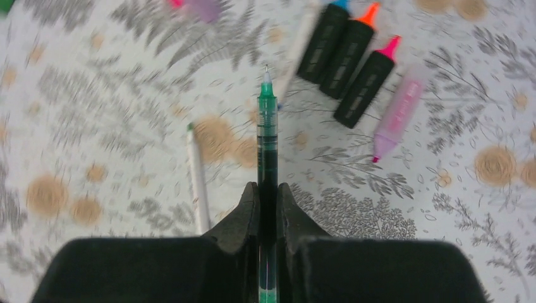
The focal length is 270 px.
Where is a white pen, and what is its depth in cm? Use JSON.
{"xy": [194, 156], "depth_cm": 25.8}
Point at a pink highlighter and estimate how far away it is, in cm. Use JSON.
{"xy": [397, 116], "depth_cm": 25.3}
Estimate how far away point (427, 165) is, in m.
0.266
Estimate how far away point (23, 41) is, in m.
0.273
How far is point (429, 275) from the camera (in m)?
0.031
